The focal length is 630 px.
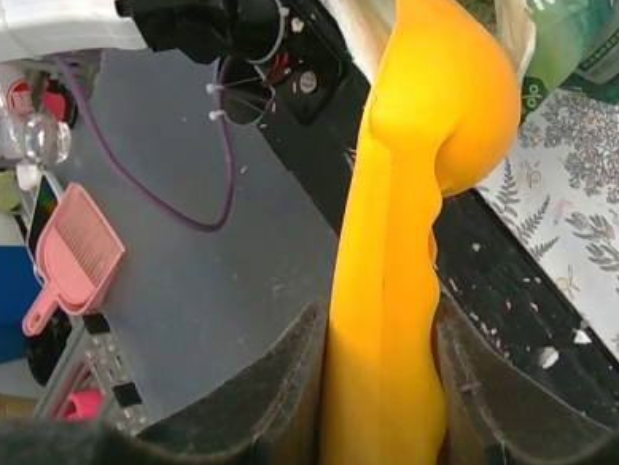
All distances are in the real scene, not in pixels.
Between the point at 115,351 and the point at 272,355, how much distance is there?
77.3 centimetres

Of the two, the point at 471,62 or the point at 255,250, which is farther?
the point at 255,250

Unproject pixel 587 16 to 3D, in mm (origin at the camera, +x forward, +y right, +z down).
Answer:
(261, 122, -95)

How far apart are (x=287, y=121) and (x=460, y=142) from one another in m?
0.410

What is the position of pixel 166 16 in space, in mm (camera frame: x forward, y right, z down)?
(475, -104, -159)

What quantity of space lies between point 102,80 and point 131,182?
159 mm

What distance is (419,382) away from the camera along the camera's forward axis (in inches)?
4.60

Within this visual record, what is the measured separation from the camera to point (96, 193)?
33.52 inches

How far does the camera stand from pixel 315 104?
1.789ft

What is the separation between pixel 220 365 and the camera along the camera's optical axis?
66.8 centimetres

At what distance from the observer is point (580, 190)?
381mm

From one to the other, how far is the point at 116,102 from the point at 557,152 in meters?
0.580

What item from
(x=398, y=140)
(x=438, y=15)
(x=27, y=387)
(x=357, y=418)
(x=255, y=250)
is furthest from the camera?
(x=27, y=387)

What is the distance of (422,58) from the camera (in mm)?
188

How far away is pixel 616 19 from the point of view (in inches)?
11.42

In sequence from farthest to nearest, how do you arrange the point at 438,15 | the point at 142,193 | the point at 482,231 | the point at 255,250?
1. the point at 142,193
2. the point at 255,250
3. the point at 482,231
4. the point at 438,15

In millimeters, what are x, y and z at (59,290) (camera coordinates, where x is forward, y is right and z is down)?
(860, -322, 76)

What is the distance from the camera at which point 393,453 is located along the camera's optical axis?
0.108 meters

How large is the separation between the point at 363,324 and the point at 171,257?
62.6 centimetres

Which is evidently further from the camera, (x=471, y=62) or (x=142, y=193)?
(x=142, y=193)

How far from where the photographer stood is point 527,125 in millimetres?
406

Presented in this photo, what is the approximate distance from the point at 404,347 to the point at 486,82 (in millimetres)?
101

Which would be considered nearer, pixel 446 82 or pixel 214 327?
pixel 446 82
